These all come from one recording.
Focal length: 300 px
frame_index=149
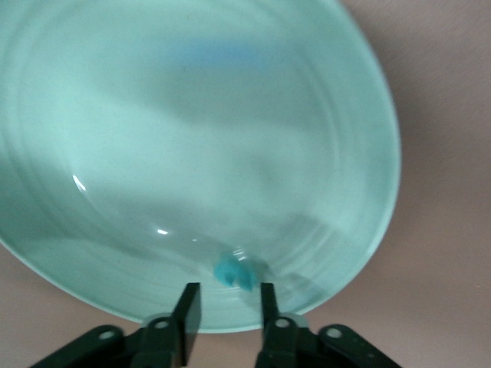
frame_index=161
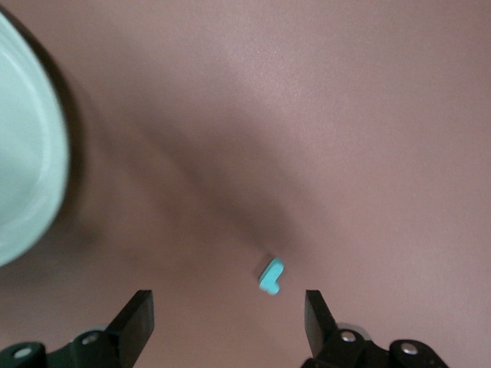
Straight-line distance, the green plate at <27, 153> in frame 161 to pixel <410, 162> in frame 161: 10.6 in.
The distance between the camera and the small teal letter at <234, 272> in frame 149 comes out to 6.7 in.
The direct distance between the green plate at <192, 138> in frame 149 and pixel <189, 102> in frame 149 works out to 0.7 in.
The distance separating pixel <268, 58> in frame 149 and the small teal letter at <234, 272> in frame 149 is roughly 4.5 in.
